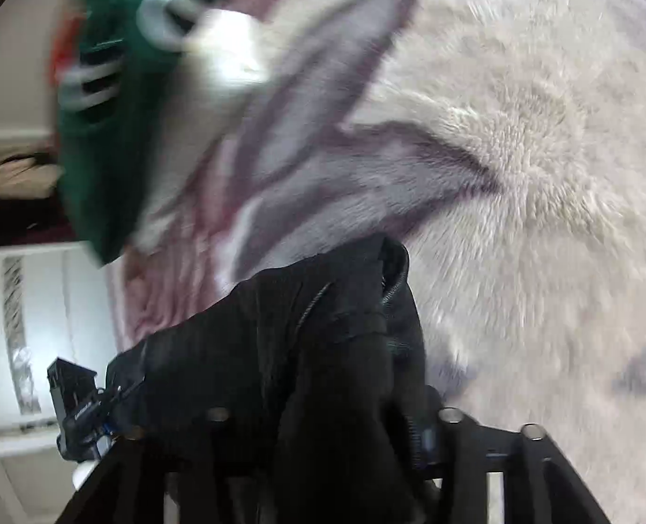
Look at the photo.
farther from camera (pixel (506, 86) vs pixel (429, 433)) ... Pixel (506, 86)
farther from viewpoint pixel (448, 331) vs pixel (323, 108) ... Pixel (323, 108)
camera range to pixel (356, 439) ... 6.8 centimetres
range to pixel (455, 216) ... 12.2 centimetres
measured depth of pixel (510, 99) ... 9.9 centimetres
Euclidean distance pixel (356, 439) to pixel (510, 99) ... 15.3 centimetres
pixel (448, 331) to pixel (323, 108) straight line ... 15.4 centimetres
